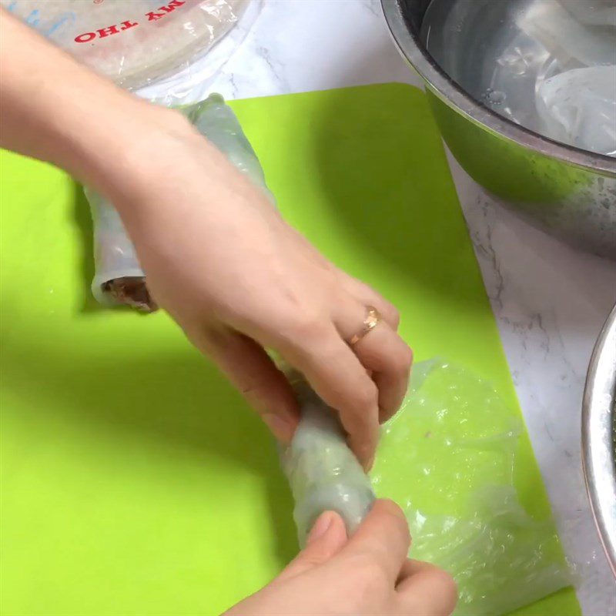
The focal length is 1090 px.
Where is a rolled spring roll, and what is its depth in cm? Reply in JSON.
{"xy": [113, 232], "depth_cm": 56.5}
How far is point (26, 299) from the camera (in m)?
0.59
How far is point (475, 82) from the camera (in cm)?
61.8
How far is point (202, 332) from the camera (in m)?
0.44
